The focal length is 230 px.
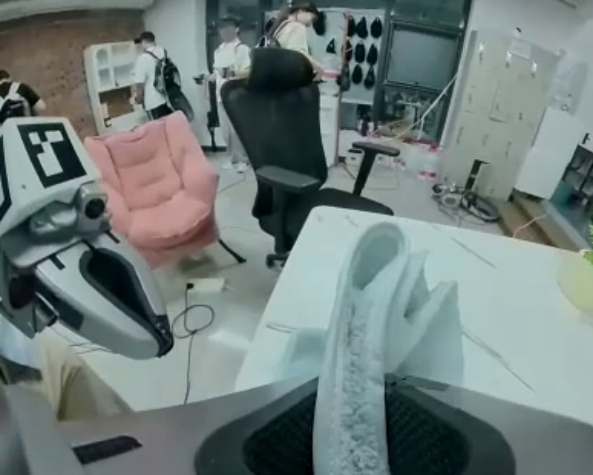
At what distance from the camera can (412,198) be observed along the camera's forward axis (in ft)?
7.229

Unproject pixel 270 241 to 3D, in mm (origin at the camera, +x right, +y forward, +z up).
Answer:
(-185, 1676, -26)

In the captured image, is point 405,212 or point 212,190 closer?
point 212,190

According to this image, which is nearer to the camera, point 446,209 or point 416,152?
point 446,209

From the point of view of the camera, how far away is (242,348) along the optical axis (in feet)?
3.383

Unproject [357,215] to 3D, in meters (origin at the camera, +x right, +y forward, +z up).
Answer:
(0.120, 0.452, 0.046)

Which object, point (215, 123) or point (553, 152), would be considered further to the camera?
point (215, 123)

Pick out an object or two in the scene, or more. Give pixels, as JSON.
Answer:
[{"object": "towel", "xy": [380, 275]}]

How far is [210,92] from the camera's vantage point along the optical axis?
10.302 ft

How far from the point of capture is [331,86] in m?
2.178

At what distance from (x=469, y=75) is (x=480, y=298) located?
253.8cm

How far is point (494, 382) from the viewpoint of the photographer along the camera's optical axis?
0.538 feet

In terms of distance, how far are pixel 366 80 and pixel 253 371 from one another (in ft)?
11.209

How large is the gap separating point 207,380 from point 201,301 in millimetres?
468

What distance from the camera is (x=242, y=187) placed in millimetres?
2448

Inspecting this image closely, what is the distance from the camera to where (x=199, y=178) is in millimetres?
1257

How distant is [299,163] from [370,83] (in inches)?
97.52

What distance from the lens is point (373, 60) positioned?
8.231 feet
